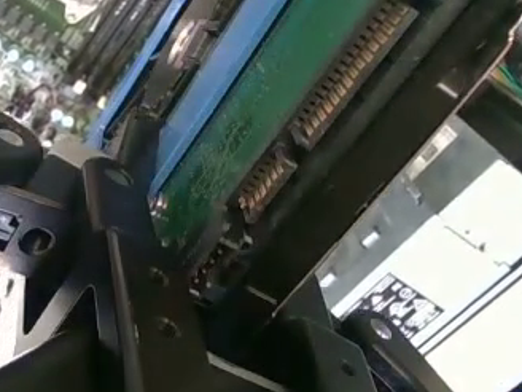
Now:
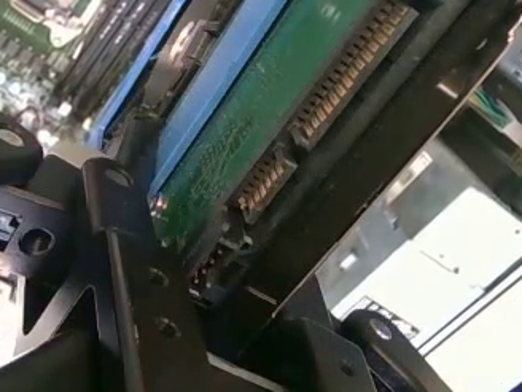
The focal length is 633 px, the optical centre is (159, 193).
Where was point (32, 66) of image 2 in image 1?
[46, 43]
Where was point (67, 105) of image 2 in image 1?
[82, 84]
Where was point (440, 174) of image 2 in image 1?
[465, 149]
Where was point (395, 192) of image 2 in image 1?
[418, 167]
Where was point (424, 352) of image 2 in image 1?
[446, 333]
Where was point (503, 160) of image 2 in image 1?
out of view
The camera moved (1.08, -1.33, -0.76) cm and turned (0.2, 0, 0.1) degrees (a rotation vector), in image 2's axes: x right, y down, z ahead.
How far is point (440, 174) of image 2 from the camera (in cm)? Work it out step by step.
In image 1: (465, 149)
Lens distortion: small
With the camera's turn undone = (465, 149) rotated by (-0.2, 0, -0.1) degrees = (465, 151)
Parallax in x = 465 - 440 = 25 px
Pixels from centre = 465 - 159 = 306 px
Depth = (focal length × move right - pixels from centre × move ahead) / parallax = (633 × 1.08 - 306 × (-0.76)) / 25 = (683.64 - (-232.56)) / 25 = 916.2 / 25 = 36.6 cm
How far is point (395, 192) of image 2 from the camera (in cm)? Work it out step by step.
In image 1: (418, 167)
Lens distortion: small
With the camera's turn undone = (418, 167) rotated by (-0.2, 0, -0.1) degrees = (418, 169)
Parallax in x = 418 - 395 = 23 px
Pixels from centre = 418 - 159 = 259 px
Depth = (focal length × move right - pixels from centre × move ahead) / parallax = (633 × 1.08 - 259 × (-0.76)) / 23 = (683.64 - (-196.84)) / 23 = 880.48 / 23 = 38.3 cm
